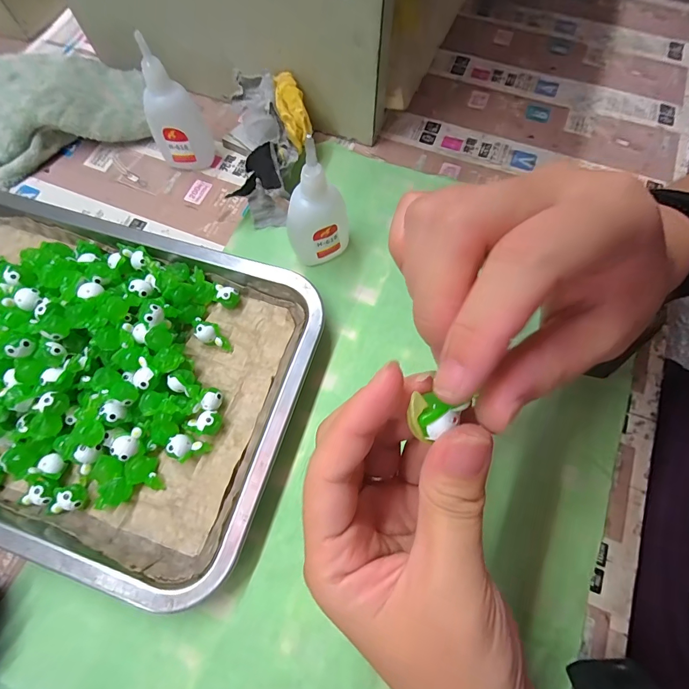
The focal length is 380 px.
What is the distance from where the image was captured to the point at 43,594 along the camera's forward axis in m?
0.220

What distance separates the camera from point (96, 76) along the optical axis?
338 mm

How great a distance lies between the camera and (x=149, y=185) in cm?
32.5

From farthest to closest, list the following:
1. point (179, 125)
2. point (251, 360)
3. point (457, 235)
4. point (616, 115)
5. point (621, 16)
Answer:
point (621, 16), point (616, 115), point (179, 125), point (251, 360), point (457, 235)

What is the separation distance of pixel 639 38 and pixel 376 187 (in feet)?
0.978

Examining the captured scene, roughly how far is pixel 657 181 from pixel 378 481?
13.33 inches

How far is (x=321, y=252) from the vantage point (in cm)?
28.3

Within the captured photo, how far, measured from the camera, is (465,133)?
1.104 ft

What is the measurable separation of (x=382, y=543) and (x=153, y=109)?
0.328 m

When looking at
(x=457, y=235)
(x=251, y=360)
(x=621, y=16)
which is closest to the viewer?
(x=457, y=235)

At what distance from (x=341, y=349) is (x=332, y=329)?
0.053 ft

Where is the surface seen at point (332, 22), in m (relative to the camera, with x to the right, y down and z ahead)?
(-0.008, -0.217, 0.257)

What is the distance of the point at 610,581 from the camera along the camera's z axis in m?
0.215

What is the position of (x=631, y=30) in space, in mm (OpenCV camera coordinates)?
(272, -297, 361)

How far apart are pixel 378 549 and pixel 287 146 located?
0.947ft

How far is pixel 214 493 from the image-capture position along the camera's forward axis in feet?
0.762

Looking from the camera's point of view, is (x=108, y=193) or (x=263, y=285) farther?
(x=108, y=193)

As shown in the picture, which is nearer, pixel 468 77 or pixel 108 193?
pixel 108 193

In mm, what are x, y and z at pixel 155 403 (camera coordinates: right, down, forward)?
(-114, 36, 231)

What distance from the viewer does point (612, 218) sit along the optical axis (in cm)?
10.5

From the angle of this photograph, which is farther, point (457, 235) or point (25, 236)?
point (25, 236)

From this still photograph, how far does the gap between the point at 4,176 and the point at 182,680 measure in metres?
0.393

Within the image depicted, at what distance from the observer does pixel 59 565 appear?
20.4 centimetres
